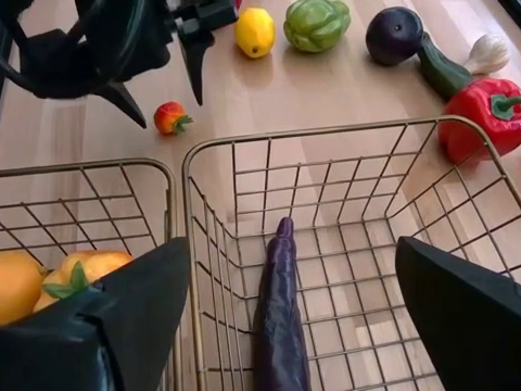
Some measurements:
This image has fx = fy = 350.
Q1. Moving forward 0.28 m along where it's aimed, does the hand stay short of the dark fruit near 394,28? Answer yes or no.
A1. Yes

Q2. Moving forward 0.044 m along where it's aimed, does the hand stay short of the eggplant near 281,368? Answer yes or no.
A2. Yes

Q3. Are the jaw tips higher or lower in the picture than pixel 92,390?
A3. Higher

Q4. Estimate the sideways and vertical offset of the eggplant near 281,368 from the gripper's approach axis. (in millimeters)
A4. 1 mm right and 147 mm down

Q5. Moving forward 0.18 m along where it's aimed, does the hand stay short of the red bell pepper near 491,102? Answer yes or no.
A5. Yes

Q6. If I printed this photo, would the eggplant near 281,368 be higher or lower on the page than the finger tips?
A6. Lower

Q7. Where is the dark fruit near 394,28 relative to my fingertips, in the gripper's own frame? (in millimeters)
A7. 147 mm right, 97 mm up and 376 mm forward

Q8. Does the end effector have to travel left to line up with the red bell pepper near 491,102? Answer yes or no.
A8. No

